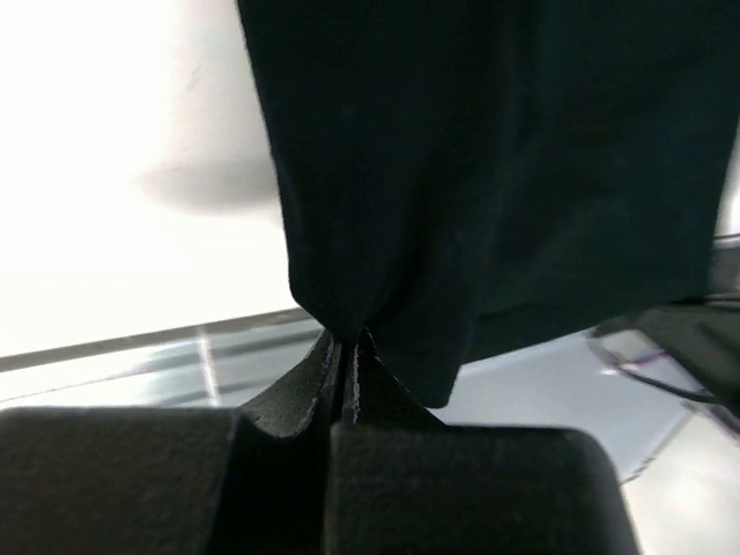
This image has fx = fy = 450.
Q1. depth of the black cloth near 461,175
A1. Somewhere near 182 mm.

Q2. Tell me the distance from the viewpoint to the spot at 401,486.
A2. Estimated at 30 mm.

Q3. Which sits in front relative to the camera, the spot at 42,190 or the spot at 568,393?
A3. the spot at 42,190

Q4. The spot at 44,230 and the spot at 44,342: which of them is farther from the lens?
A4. The spot at 44,342 is more distant.

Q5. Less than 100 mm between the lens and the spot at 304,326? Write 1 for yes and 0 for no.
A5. 0

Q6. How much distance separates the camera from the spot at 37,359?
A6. I'd say 200 mm.

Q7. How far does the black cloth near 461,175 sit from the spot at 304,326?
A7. Close to 126 mm.

